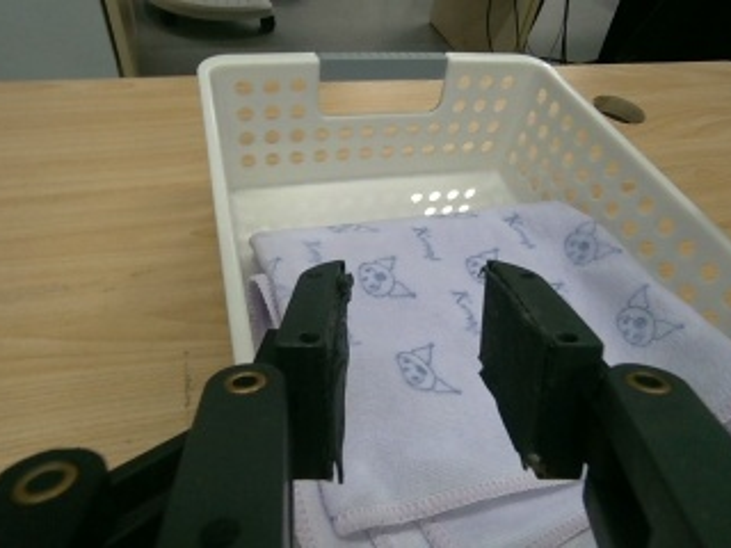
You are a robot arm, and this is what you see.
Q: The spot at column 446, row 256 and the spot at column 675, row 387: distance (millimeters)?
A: 196 mm
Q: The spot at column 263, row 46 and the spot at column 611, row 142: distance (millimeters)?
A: 1623 mm
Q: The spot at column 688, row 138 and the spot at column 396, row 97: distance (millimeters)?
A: 266 mm
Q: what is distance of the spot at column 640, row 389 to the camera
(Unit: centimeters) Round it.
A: 7 cm
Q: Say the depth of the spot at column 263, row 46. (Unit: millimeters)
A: 1654 mm
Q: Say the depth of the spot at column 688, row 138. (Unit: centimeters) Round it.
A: 44 cm
